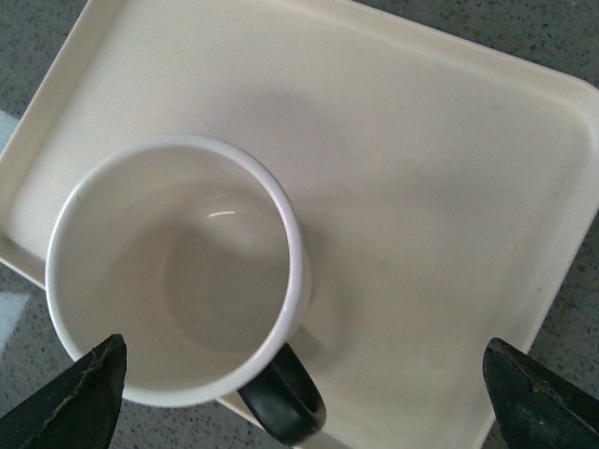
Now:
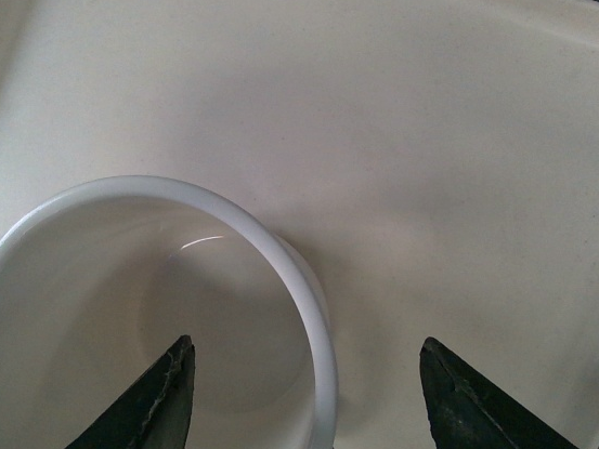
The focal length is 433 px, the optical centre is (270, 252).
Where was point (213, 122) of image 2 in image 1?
[233, 130]
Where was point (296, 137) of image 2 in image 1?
[295, 143]
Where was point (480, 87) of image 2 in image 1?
[434, 112]
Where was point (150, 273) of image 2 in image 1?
[174, 239]
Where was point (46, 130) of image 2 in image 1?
[104, 130]
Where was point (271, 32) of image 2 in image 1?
[281, 68]
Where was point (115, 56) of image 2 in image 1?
[162, 80]
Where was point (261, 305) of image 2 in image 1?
[259, 268]
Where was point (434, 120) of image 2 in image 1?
[400, 135]
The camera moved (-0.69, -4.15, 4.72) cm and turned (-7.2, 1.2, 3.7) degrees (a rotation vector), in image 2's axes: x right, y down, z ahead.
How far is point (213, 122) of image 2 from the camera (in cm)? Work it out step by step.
In image 1: (233, 130)
Lens distortion: small
With the camera's turn undone = (233, 130) rotated by (7.2, -1.2, -3.7) degrees = (212, 72)
Shift in y = 72 - 122 = -50 px
Pixels from centre = 72 - 252 = -180 px
Depth = (focal length * move down - pixels from centre * move ahead) / shift = (433 * (-4.15) - (-180) * 4.72) / (-50) = (-1796.95 - (-849.6)) / (-50) = -947.35 / (-50) = 18.9 cm
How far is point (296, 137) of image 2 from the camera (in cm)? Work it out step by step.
In image 1: (295, 143)
Lens distortion: small
With the camera's turn undone = (295, 143) rotated by (7.2, -1.2, -3.7) degrees = (278, 82)
Shift in y = 82 - 137 = -55 px
Pixels from centre = 82 - 252 = -170 px
Depth = (focal length * move down - pixels from centre * move ahead) / shift = (433 * (-4.15) - (-170) * 4.72) / (-55) = (-1796.95 - (-802.4)) / (-55) = -994.55 / (-55) = 18.1 cm
